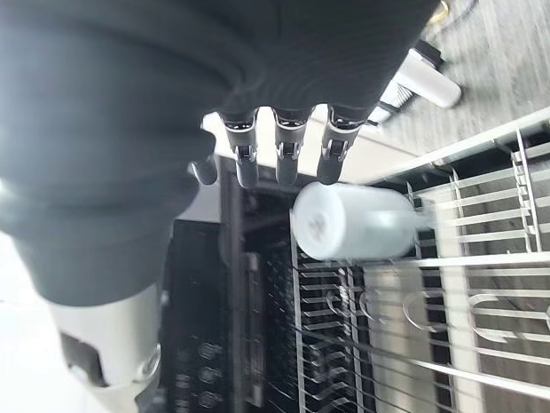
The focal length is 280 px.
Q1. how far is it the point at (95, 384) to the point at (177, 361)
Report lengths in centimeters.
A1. I'd say 20.0 cm.

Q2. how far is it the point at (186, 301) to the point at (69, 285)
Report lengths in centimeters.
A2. I'd say 22.6 cm.

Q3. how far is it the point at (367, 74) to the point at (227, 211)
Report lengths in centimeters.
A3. I'd say 26.1 cm.

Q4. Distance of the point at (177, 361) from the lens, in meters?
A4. It's about 0.254 m away.

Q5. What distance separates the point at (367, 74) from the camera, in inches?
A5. Close to 2.7 in.

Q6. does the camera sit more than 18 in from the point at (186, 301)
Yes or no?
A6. No

